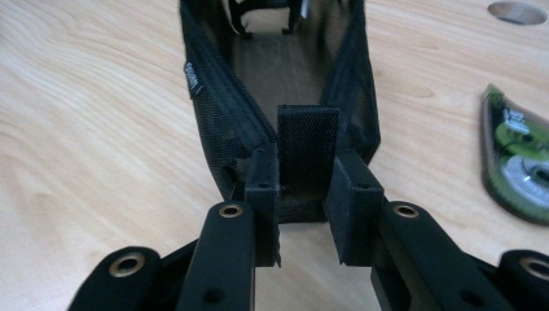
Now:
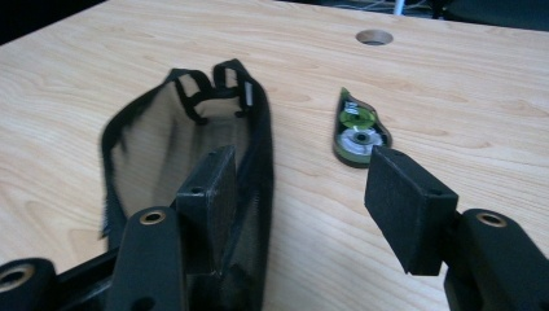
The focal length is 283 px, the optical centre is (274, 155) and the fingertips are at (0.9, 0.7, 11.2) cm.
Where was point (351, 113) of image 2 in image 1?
[516, 129]
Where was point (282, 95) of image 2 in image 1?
[391, 83]
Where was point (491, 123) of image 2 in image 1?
out of view
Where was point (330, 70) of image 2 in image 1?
[458, 55]
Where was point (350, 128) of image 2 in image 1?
[518, 156]
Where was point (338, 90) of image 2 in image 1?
[478, 87]
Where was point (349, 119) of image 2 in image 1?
[515, 140]
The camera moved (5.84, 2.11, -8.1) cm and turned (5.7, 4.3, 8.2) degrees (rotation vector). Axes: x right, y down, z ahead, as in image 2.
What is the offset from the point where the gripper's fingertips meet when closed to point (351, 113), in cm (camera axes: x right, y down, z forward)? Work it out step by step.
Same point in image 1: (516, 129)
Lens distortion: small
With the camera's turn undone = (516, 129) rotated by (-5.7, -4.3, -8.2) degrees = (476, 127)
Disparity in x = 476 - 351 = 125 px
Pixels from centre = 476 - 274 = 202 px
Depth = (focal length * move right - pixels from centre * move ahead) / disparity = (283 * 5.84 - 202 * (-8.1)) / 125 = (1652.72 - (-1636.2)) / 125 = 3288.92 / 125 = 26.3 cm
Right of the camera = (x - centre x) * depth / focal length = (351 - 274) * 26.3 / 283 = 7.2 cm
Down from the camera = (y - centre y) * depth / focal length = (113 - 155) * 26.3 / 283 = -3.9 cm
Offset = (right, down, depth) - fingertips = (7.2, -3.9, 26.3) - (0.9, 0.7, 11.2) = (6.3, -4.6, 15.1) cm
Would closing now pinch that exact spot? no
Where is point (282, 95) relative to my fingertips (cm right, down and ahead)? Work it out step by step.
Same point in image 1: (391, 83)
Lens distortion: small
With the camera's turn undone = (391, 83) rotated by (-5.7, -4.3, -8.2) degrees = (356, 100)
Disparity in x = 356 - 282 = 74 px
Pixels from centre = 356 - 274 = 82 px
Depth = (focal length * move right - pixels from centre * move ahead) / disparity = (283 * 5.84 - 82 * (-8.1)) / 74 = (1652.72 - (-664.2)) / 74 = 2316.92 / 74 = 31.3 cm
Right of the camera = (x - centre x) * depth / focal length = (282 - 274) * 31.3 / 283 = 0.9 cm
Down from the camera = (y - centre y) * depth / focal length = (95 - 155) * 31.3 / 283 = -6.6 cm
Offset = (right, down, depth) - fingertips = (0.9, -6.6, 31.3) - (0.9, 0.7, 11.2) = (0.0, -7.3, 20.1) cm
Would closing now pinch that exact spot? no
